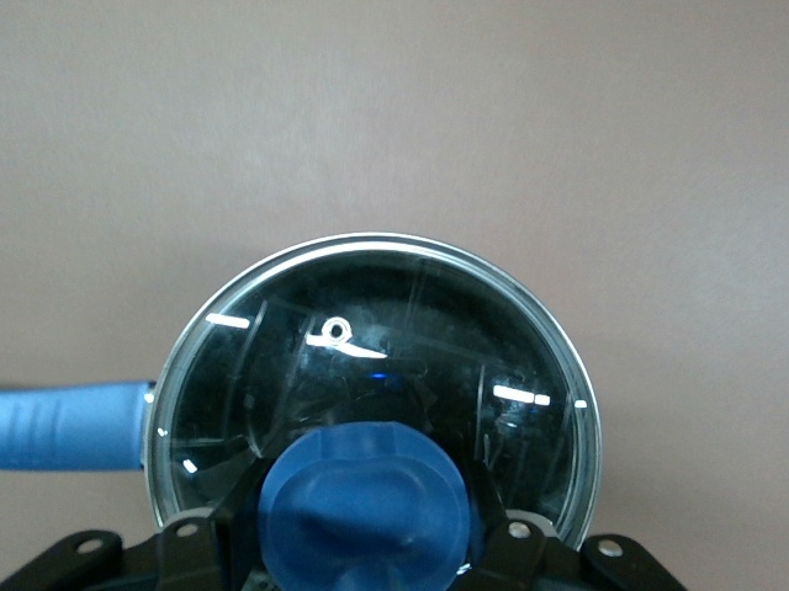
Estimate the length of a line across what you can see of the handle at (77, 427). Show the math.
Physical size ~ 3.4 cm
Endpoints: (77, 385), (77, 469)
Apparent size = 469 - 385 = 84 px
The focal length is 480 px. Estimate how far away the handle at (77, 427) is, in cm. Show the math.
Distance = focal length * physical size / apparent size = 480 * 3.4 / 84 = 19.4 cm
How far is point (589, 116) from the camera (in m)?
0.271
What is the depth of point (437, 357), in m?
0.170
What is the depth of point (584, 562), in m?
0.103
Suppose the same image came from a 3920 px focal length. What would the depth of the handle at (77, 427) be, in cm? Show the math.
Distance = focal length * physical size / apparent size = 3920 * 3.4 / 84 = 158.7 cm
